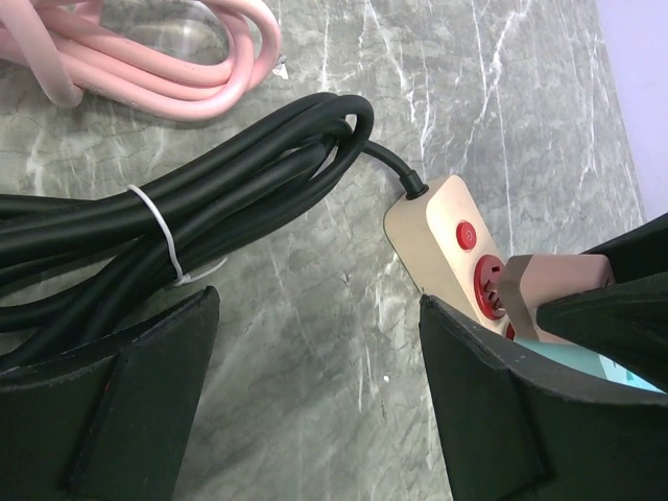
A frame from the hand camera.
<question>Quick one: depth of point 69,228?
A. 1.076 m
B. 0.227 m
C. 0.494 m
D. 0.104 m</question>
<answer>D.</answer>
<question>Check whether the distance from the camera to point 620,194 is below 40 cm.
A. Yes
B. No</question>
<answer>B.</answer>
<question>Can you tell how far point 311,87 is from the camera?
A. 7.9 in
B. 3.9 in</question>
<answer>A.</answer>
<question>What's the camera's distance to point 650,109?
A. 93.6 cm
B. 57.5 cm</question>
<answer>B.</answer>
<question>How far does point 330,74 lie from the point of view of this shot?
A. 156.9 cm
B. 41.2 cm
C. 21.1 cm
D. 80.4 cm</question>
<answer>C.</answer>
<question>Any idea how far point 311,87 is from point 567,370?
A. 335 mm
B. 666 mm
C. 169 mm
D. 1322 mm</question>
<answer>C.</answer>
